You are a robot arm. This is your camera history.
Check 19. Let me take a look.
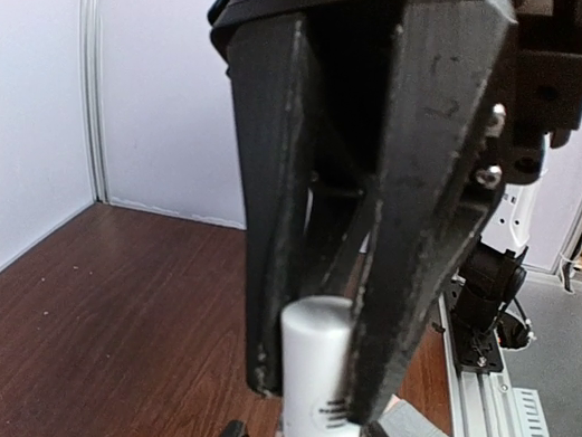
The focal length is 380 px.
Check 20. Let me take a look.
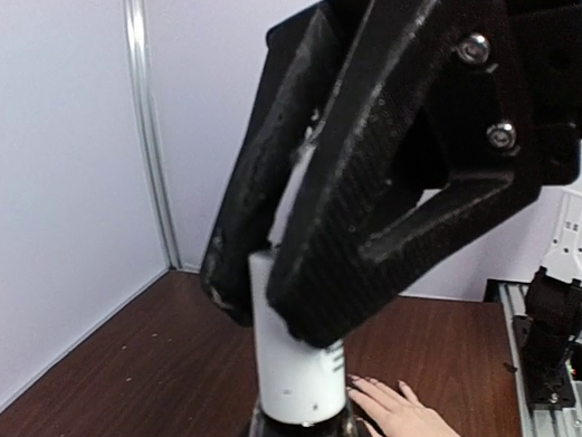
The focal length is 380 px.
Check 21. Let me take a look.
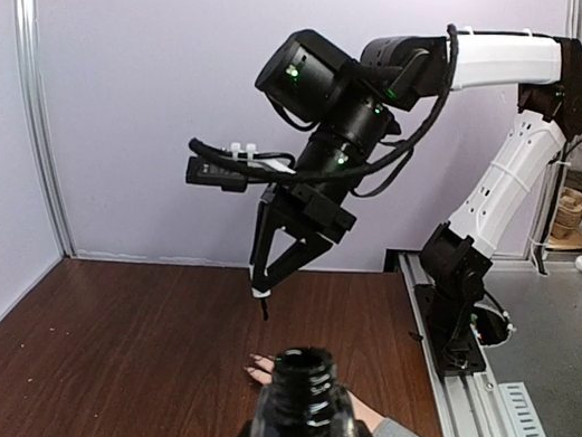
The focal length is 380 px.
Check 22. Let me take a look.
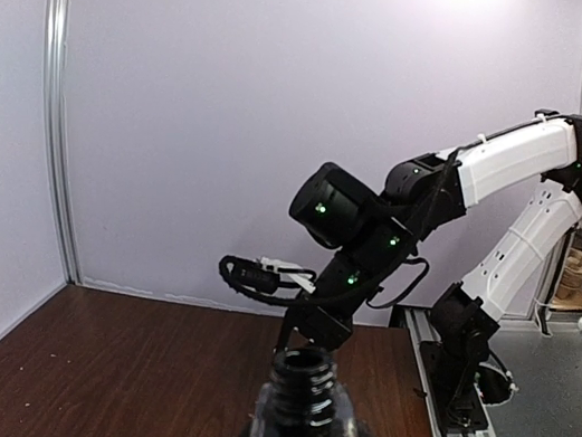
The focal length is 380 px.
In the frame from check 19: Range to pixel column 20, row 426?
Approximately 11.1 inches
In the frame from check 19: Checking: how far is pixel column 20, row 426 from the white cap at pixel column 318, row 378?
Approximately 16.2 inches
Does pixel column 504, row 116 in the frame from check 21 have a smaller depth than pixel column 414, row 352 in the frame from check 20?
Nope
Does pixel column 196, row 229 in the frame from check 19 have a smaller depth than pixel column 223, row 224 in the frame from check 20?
Nope
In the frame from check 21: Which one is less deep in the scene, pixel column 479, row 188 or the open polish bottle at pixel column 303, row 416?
The open polish bottle at pixel column 303, row 416
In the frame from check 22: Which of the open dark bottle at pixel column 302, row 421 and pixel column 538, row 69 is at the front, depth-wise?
The open dark bottle at pixel column 302, row 421
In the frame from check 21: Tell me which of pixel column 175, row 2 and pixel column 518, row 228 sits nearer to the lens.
Pixel column 175, row 2
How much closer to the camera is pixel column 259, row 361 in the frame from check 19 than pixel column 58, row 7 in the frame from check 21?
19.6 inches
